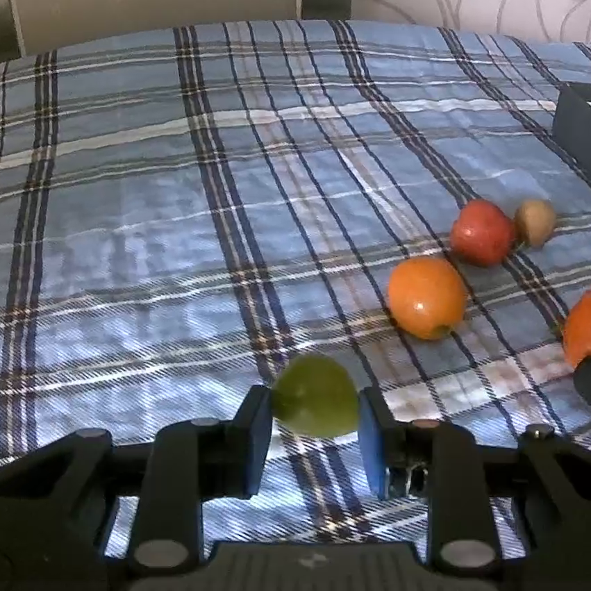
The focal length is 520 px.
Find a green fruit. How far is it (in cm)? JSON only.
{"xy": [314, 398], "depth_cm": 14.7}
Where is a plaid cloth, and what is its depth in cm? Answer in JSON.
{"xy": [110, 232], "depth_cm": 24.5}
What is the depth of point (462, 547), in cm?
6.2
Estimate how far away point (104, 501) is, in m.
0.081
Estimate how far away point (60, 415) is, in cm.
17.3
